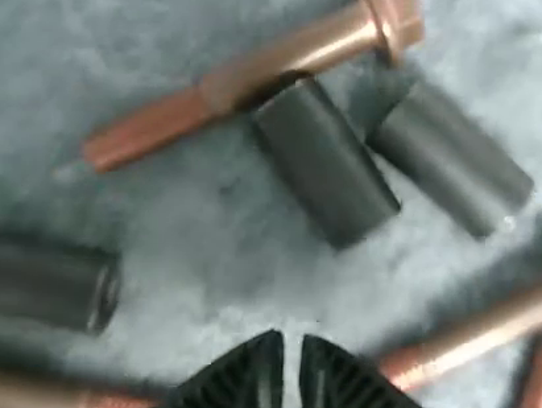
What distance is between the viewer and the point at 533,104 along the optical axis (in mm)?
133

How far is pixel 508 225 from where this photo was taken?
135 mm

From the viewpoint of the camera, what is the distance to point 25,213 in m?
0.14

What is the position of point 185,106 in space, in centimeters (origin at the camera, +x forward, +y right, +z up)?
(13.0, -1.8, 2.0)

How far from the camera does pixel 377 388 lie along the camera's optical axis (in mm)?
103

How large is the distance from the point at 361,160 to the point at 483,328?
0.05 m

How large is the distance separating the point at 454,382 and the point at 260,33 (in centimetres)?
9.2

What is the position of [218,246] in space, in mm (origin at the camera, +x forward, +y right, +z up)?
(137, -12, -10)

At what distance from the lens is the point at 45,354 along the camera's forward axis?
0.455ft

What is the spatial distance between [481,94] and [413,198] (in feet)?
0.09

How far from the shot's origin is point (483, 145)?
5.01 inches

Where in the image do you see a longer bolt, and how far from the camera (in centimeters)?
(244, 68), 12.9 centimeters

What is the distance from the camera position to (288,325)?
0.14 m

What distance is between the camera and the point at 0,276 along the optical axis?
0.410ft

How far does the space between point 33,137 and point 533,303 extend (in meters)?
0.12
